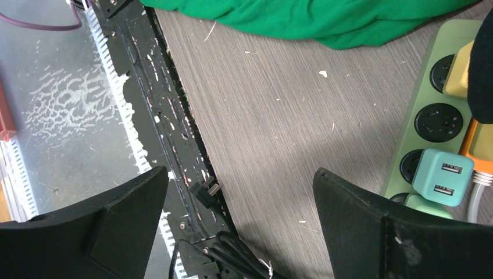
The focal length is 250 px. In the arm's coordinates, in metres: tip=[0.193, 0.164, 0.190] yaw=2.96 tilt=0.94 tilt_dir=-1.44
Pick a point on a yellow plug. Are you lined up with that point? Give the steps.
Yellow plug: pixel (456, 82)
Spot straight below the gripper: (296, 156)
Offset right in the picture: about 0.141 m
Offset up in the picture: about 0.064 m
Picture right, in the arm's axes = (cos(yaw), sin(yaw)) = (cos(2.96), sin(2.96)) = (-0.984, 0.181)
Picture up, in the arm's axes = (-sin(yaw), cos(yaw)) = (-0.181, -0.984)
Move = offset right * picture right + offset up * picture up = 0.141 * (-0.984, 0.181) + 0.064 * (-0.181, -0.984) = (-0.150, -0.037) m
Goal = tip + move = (0.193, 0.164) + (-0.150, -0.037) = (0.043, 0.127) m
Length of the move = sqrt((-0.150)^2 + (-0.037)^2) = 0.154 m
Lined up (within 0.02 m)? 0.154 >= 0.02, so no
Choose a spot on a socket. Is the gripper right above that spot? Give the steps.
Socket: pixel (439, 120)
Spot straight below the gripper: (296, 156)
Offset right in the picture: about 0.140 m
Offset up in the picture: about 0.037 m
Picture right, in the arm's axes = (cos(yaw), sin(yaw)) = (cos(2.96), sin(2.96)) = (-0.984, 0.181)
Picture up, in the arm's axes = (-sin(yaw), cos(yaw)) = (-0.181, -0.984)
Move = offset right * picture right + offset up * picture up = 0.140 * (-0.984, 0.181) + 0.037 * (-0.181, -0.984) = (-0.144, -0.011) m
Goal = tip + move = (0.193, 0.164) + (-0.144, -0.011) = (0.049, 0.153) m
Length of the move = sqrt((-0.144)^2 + (-0.011)^2) = 0.144 m
Lined up (within 0.02 m)? 0.144 >= 0.02, so no
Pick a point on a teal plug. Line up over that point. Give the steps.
Teal plug: pixel (444, 171)
Spot straight below the gripper: (296, 156)
Offset right in the picture: about 0.130 m
Offset up in the picture: about -0.006 m
Picture right, in the arm's axes = (cos(yaw), sin(yaw)) = (cos(2.96), sin(2.96)) = (-0.984, 0.181)
Picture up, in the arm's axes = (-sin(yaw), cos(yaw)) = (-0.181, -0.984)
Move = offset right * picture right + offset up * picture up = 0.130 * (-0.984, 0.181) + (-0.006) * (-0.181, -0.984) = (-0.127, 0.029) m
Goal = tip + move = (0.193, 0.164) + (-0.127, 0.029) = (0.066, 0.193) m
Length of the move = sqrt((-0.127)^2 + 0.029^2) = 0.130 m
Lined up to begin with (within 0.02 m)? 0.130 >= 0.02, so no
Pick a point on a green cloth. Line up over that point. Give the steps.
Green cloth: pixel (346, 23)
Spot straight below the gripper: (296, 156)
Offset right in the picture: about 0.060 m
Offset up in the picture: about 0.141 m
Picture right, in the arm's axes = (cos(yaw), sin(yaw)) = (cos(2.96), sin(2.96)) = (-0.984, 0.181)
Picture up, in the arm's axes = (-sin(yaw), cos(yaw)) = (-0.181, -0.984)
Move = offset right * picture right + offset up * picture up = 0.060 * (-0.984, 0.181) + 0.141 * (-0.181, -0.984) = (-0.085, -0.128) m
Goal = tip + move = (0.193, 0.164) + (-0.085, -0.128) = (0.108, 0.036) m
Length of the move = sqrt((-0.085)^2 + (-0.128)^2) = 0.154 m
Lined up to begin with (within 0.02 m)? 0.154 >= 0.02, so no
